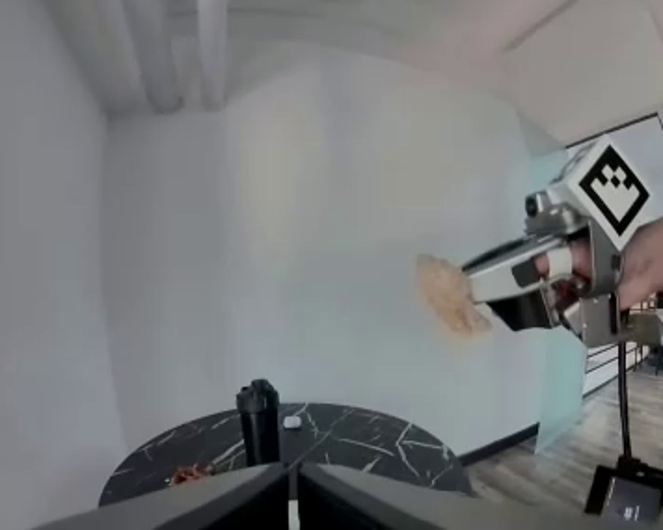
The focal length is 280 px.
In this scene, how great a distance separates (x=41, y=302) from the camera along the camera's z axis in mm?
495

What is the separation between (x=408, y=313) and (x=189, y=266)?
0.960 m

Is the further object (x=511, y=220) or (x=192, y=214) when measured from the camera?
(x=511, y=220)

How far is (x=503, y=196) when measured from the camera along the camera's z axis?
1.604 metres

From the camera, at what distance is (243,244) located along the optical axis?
3.515ft

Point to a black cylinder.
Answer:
[256, 419]

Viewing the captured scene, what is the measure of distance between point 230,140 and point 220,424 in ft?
3.612

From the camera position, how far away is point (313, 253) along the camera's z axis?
1.159m

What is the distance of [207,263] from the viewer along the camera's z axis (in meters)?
1.016

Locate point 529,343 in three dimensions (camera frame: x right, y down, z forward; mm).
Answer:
(1236, 422, 1544)

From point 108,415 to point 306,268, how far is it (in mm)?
969

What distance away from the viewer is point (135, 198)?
3.149 ft

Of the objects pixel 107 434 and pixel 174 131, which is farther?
pixel 174 131

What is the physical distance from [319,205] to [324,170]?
16.8cm

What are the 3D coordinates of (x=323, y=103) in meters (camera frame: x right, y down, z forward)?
(-0.023, -0.766, 1.294)

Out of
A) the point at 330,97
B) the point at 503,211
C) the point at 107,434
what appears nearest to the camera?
the point at 107,434

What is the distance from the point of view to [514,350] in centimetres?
148.9

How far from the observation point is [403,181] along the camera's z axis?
53.61 inches
